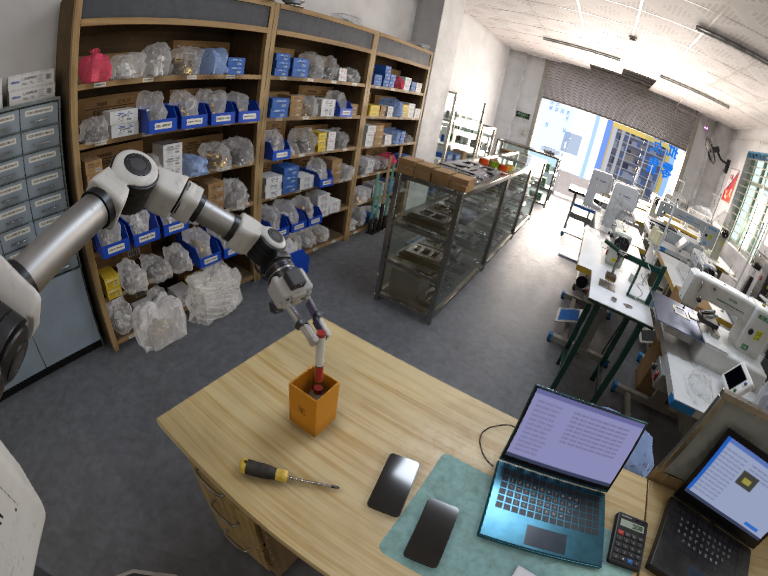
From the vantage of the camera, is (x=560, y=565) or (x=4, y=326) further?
(x=560, y=565)

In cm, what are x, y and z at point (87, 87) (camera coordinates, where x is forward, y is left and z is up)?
(111.7, 131.6, 89.0)

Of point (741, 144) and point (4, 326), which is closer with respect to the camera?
point (4, 326)

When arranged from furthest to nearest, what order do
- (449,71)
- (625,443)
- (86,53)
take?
(449,71)
(86,53)
(625,443)

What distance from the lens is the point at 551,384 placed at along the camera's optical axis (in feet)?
6.939

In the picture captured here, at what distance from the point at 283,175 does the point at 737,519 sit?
2.920 meters

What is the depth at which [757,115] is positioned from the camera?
2996 mm

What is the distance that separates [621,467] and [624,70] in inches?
320.61

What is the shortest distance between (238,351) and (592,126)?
1358.6 centimetres

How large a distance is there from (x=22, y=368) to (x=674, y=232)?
5.510 meters

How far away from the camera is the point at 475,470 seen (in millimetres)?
783

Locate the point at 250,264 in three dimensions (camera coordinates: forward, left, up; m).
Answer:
(2.654, 0.992, 0.175)

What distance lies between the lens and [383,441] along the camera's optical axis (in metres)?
0.826

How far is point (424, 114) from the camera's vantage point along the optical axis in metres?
4.013

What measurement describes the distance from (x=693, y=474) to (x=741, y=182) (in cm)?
679.8

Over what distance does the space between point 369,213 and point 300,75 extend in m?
1.861

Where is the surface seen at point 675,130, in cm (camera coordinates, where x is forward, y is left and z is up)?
(547.8, -591.1, 319.4)

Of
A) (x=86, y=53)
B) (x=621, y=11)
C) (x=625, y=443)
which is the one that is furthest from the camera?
(x=621, y=11)

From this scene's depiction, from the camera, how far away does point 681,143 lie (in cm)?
550.3

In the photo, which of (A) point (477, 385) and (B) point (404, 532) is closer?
(B) point (404, 532)

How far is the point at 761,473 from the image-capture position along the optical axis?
1.670 feet

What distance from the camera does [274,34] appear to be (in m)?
1.842

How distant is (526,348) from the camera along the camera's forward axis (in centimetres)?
252.1
